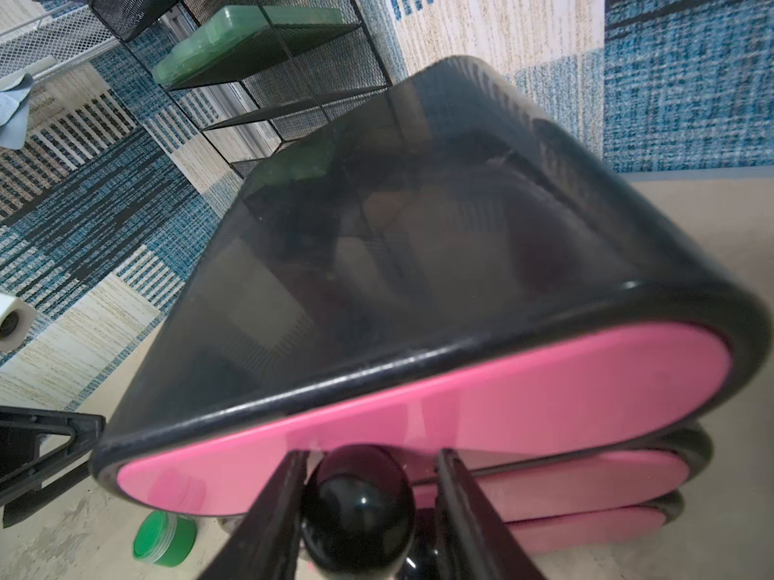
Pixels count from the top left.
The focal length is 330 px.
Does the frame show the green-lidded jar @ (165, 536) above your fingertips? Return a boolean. False.
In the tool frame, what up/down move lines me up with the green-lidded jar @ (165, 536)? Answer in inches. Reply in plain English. Move 8.0 in down.
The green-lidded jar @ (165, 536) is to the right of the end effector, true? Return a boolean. false
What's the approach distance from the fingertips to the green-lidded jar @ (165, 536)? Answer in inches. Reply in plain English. Around 3.5 in to go.
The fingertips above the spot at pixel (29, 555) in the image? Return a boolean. True.
